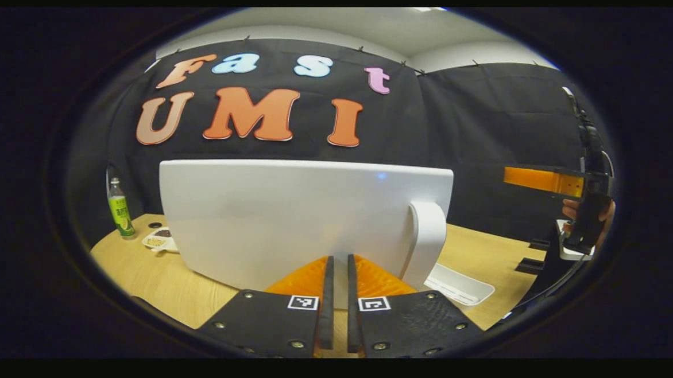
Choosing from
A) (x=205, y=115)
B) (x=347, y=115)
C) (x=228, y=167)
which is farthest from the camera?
(x=347, y=115)

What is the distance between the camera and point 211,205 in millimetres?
138

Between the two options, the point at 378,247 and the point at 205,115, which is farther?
the point at 205,115

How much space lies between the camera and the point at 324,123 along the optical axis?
785 mm

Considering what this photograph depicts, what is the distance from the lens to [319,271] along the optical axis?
4.53 inches

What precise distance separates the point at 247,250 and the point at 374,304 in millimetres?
133

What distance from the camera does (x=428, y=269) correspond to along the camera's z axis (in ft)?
0.451

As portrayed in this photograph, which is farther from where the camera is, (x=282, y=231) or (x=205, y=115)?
(x=205, y=115)

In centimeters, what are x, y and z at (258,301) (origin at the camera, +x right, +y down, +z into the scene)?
(-3.6, 6.0, 6.5)

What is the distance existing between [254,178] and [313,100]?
2.536 ft

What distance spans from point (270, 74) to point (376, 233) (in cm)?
88.5

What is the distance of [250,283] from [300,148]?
2.191 feet

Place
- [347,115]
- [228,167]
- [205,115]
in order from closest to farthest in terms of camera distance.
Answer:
[228,167] → [205,115] → [347,115]

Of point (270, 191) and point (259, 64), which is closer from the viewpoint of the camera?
point (270, 191)

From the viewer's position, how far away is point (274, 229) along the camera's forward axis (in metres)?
0.144

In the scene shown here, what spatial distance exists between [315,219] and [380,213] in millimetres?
51

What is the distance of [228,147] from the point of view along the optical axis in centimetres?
62.3

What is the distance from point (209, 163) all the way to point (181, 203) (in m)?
0.067

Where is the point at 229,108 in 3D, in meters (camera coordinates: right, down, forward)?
(-0.447, -0.380, 0.598)

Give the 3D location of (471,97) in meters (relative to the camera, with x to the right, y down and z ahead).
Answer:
(0.786, -0.598, 0.717)

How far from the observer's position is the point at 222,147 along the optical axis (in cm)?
61.1

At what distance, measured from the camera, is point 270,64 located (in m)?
0.639

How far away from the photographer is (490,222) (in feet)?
2.308
